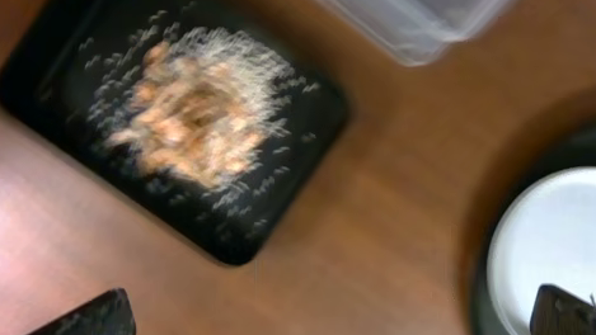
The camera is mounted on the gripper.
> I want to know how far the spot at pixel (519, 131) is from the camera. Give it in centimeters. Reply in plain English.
The z-distance from the camera to the spot at pixel (519, 131) is 37.8 cm.
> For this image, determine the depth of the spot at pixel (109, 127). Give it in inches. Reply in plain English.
The camera sees the spot at pixel (109, 127) at a depth of 15.8 in.
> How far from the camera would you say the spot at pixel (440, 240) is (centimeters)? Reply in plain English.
Relative to the camera, the spot at pixel (440, 240) sits at a depth of 38.7 cm.
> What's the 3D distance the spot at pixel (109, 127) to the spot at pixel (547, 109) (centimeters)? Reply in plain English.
The straight-line distance between the spot at pixel (109, 127) and the spot at pixel (547, 109) is 41.6 cm.
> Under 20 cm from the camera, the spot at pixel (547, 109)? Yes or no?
No.
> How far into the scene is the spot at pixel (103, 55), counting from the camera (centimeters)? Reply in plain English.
Seen from the camera, the spot at pixel (103, 55) lies at a depth of 40.0 cm.
